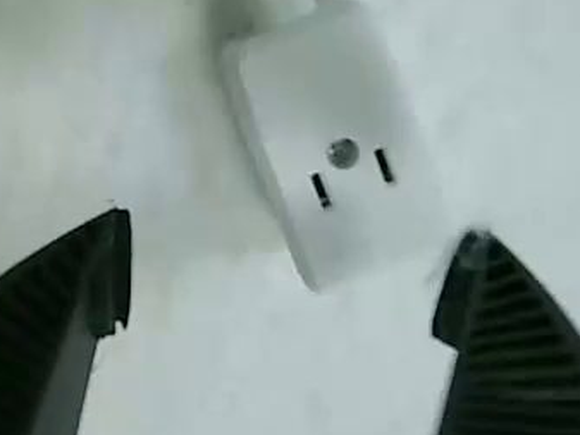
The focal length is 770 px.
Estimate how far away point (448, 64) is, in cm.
15.7
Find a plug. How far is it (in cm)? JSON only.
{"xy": [326, 121], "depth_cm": 13.9}
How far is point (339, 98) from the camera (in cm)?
13.8
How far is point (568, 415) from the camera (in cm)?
8.9
